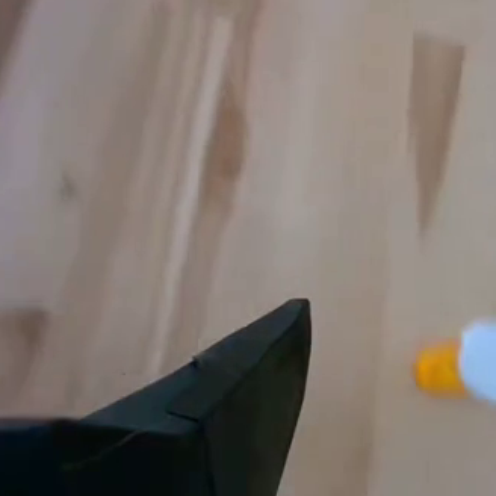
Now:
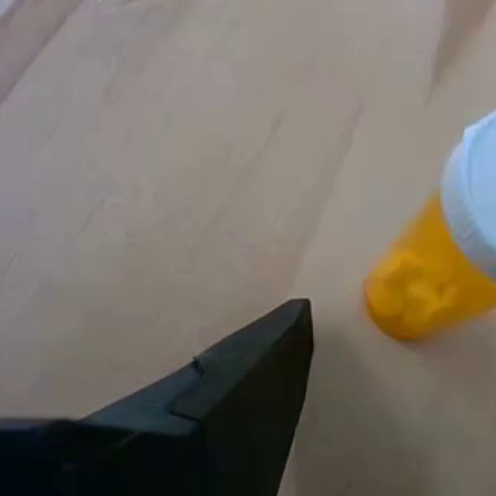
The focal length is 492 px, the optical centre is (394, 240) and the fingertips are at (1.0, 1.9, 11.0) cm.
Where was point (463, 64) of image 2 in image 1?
[439, 215]
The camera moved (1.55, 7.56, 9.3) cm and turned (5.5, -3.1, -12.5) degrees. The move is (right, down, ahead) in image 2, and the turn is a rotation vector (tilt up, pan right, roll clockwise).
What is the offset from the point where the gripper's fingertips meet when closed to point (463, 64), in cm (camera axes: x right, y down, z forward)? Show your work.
In image 1: (439, 215)
Lens distortion: small
With the camera's turn undone = (439, 215) rotated by (-5.5, 3.1, 12.5) degrees = (465, 275)
Parallax in y = 275 − 64 = 211 px
Pixels from centre = 275 − 240 = 35 px
Depth = (focal length × move down − pixels from centre × move ahead) ÷ parallax = (492 × 7.56 − 35 × 9.3) ÷ 211 = (3719.52 − 325.5) ÷ 211 = 3394.02 ÷ 211 = 16.1 cm
Right of the camera = (x − centre x) × depth ÷ focal length = (463 − 394) × 16.1 ÷ 492 = 2.3 cm
Down from the camera = (y − centre y) × depth ÷ focal length = (64 − 240) × 16.1 ÷ 492 = -5.8 cm
From the fingertips = (right, down, depth) − fingertips = (2.3, -5.8, 16.1) − (1.0, 1.9, 11.0) = (1.3, -7.7, 5.1) cm
Is that point where the fingertips would close? no
